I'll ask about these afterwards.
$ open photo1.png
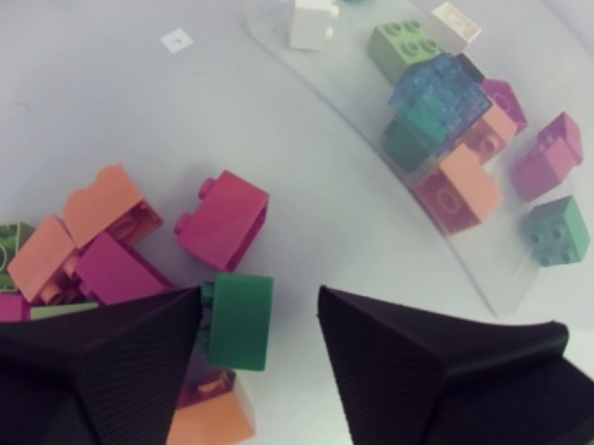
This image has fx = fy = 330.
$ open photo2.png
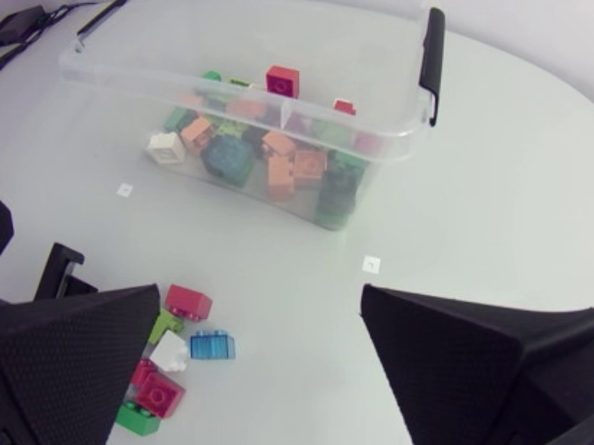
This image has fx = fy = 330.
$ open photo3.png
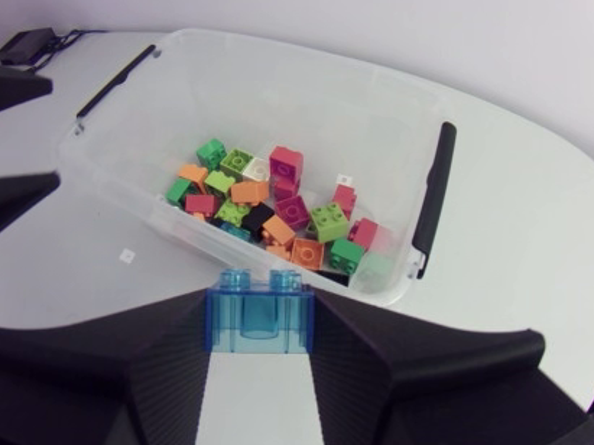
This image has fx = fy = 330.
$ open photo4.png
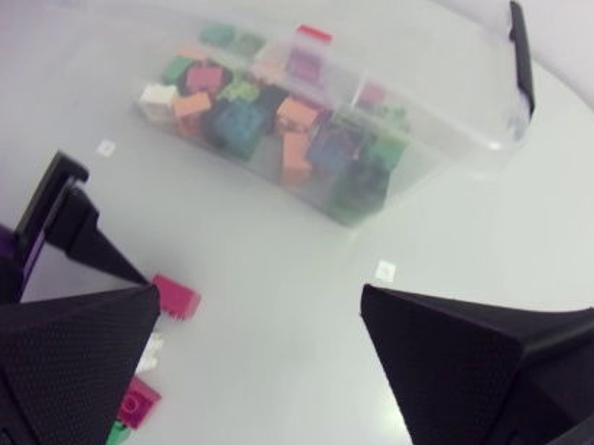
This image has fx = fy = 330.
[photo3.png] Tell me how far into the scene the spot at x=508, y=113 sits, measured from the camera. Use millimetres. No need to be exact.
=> 475 millimeters
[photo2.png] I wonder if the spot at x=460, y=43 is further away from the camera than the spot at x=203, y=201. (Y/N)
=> Y
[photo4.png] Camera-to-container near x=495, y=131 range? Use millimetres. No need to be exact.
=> 109 millimeters
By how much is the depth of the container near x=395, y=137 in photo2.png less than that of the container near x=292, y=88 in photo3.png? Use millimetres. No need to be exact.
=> 144 millimeters
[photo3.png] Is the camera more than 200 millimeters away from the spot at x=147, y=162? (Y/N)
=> Y
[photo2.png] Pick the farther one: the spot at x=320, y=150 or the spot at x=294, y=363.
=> The spot at x=294, y=363
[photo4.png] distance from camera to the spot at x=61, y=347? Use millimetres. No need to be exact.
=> 47 millimeters
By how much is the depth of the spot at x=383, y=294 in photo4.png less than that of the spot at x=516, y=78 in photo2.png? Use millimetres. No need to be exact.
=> 330 millimeters
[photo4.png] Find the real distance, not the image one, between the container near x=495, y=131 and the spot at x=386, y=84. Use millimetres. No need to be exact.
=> 49 millimeters
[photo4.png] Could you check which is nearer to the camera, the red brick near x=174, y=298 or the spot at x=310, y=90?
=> The spot at x=310, y=90
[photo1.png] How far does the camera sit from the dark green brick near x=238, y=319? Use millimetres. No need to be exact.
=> 103 millimeters
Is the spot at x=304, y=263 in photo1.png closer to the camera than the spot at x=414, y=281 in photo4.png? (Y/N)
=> Y
